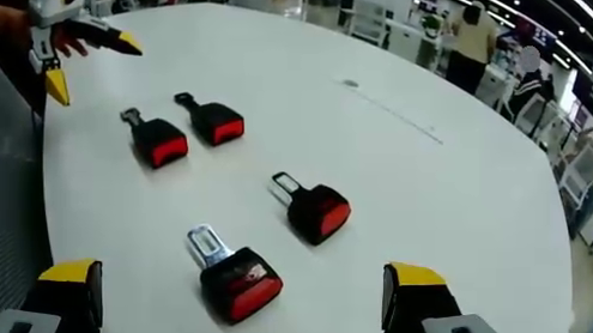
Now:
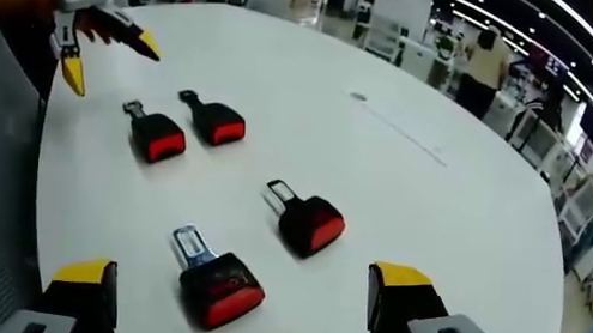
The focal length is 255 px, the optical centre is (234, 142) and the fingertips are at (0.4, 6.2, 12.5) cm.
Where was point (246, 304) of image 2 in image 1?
[266, 295]
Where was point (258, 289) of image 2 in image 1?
[276, 279]
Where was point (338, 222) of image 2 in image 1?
[344, 207]
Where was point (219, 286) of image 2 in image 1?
[239, 281]
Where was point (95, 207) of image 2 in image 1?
[106, 217]
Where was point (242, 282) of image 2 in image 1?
[260, 274]
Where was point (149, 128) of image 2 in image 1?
[150, 135]
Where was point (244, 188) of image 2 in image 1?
[250, 184]
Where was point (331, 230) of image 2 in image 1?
[338, 216]
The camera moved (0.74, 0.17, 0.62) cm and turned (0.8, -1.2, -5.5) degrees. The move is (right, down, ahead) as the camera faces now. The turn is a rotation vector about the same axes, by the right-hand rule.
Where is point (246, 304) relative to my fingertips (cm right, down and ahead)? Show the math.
Same point in image 1: (266, 295)
Lens distortion: significant, but it mostly cancels in the depth
With the camera's turn undone = (266, 295) rotated by (-0.8, 1.2, 5.5) degrees = (257, 303)
Shift in x = 257 - 246 = 11 px
Pixels from centre = 257 - 234 = 23 px
Depth = (focal length * move right - pixels from centre * move ahead) / shift = (255 * 0.74 - 23 * 0.62) / 11 = (188.7 - 14.26) / 11 = 174.44 / 11 = 15.9 cm
Right of the camera: about 0.9 cm
Down from the camera: about 11.8 cm
Offset = (right, down, depth) - fingertips = (0.9, 11.8, 15.9) - (0.4, 6.2, 12.5) = (0.5, 5.6, 3.4) cm
Between the fingers? no
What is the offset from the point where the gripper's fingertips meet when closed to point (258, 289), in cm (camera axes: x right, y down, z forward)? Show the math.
Same point in image 1: (276, 279)
Lens distortion: significant, but it mostly cancels in the depth
With the camera's turn undone = (276, 279) rotated by (-0.8, 1.2, 5.5) degrees = (268, 288)
Shift in x = 268 - 258 = 10 px
Pixels from centre = 268 - 234 = 34 px
Depth = (focal length * move right - pixels from centre * move ahead) / shift = (255 * 0.74 - 34 * 0.62) / 10 = (188.7 - 21.08) / 10 = 167.62 / 10 = 16.8 cm
Right of the camera: about 1.8 cm
Down from the camera: about 11.0 cm
Offset = (right, down, depth) - fingertips = (1.8, 11.0, 16.8) - (0.4, 6.2, 12.5) = (1.4, 4.8, 4.3) cm
Between the fingers? no
